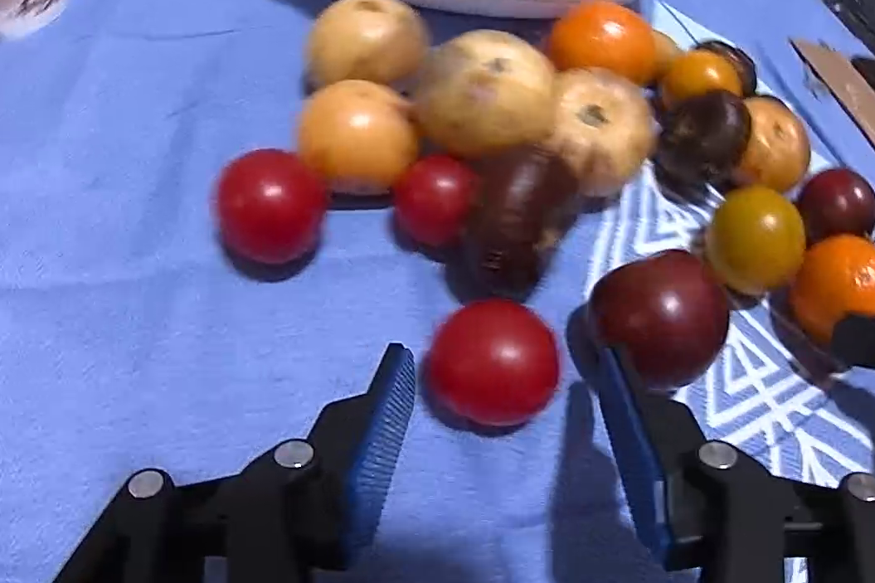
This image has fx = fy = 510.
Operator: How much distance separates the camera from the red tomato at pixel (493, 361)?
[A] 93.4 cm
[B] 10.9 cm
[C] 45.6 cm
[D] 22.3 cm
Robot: B
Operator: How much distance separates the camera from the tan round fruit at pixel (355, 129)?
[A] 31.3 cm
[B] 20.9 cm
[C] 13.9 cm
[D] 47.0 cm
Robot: C
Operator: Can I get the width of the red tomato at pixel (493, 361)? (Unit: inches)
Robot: 1.2 in
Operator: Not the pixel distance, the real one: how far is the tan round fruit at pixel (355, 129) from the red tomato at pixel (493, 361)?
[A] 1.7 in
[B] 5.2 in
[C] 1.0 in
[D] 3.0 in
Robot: D
